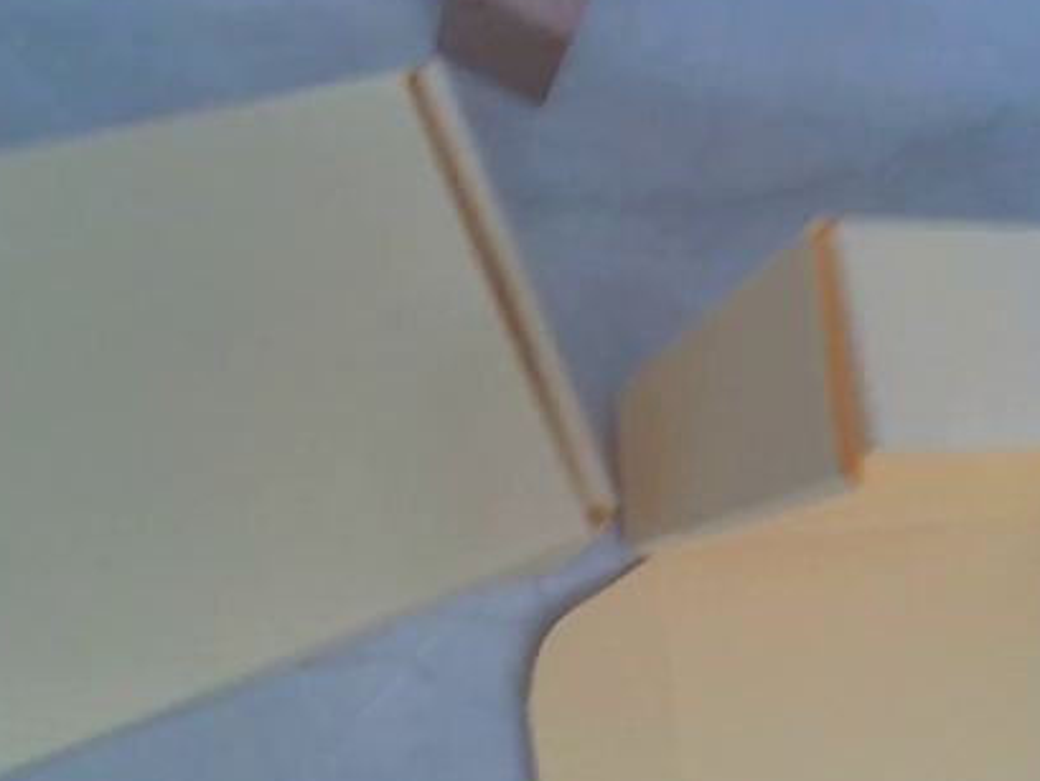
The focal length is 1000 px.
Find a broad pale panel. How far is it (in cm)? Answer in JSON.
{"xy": [156, 410], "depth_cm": 17.8}
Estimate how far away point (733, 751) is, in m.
0.250
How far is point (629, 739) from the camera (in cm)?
24.2
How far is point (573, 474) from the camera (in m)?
0.203
